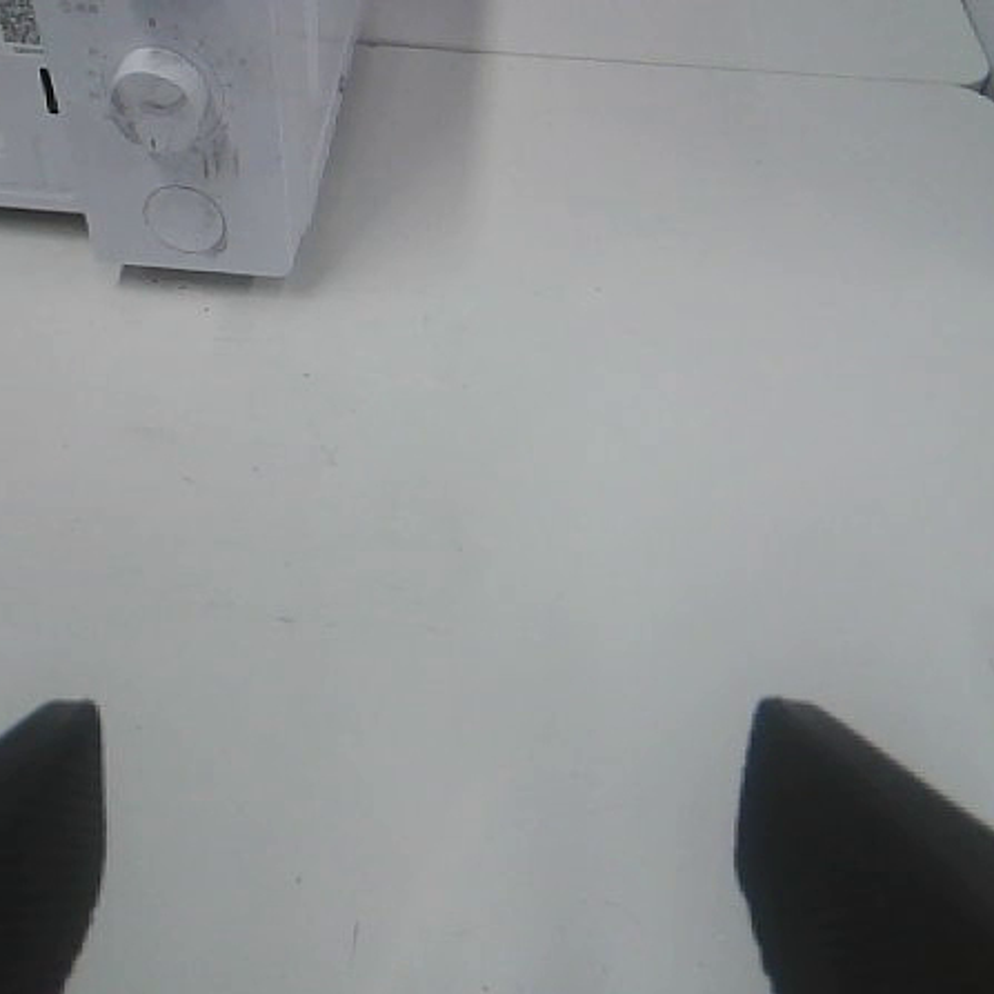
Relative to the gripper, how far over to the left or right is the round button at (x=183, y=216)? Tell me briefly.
Around 101 millimeters to the left.

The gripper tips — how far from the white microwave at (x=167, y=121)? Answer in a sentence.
The fingertips are 381 millimeters from the white microwave at (x=167, y=121).

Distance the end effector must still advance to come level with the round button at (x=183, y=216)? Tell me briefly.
Close to 409 millimeters.

